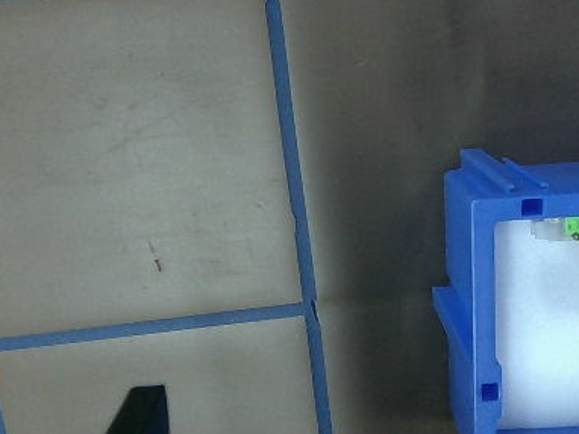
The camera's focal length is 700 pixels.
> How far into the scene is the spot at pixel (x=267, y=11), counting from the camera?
17.5 inches.
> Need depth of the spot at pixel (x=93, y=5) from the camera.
17.7 inches.
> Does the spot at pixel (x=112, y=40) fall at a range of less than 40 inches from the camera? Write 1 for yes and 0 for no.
1
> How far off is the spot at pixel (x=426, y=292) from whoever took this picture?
19.3 inches.
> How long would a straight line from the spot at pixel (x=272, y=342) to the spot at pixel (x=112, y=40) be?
9.2 inches.
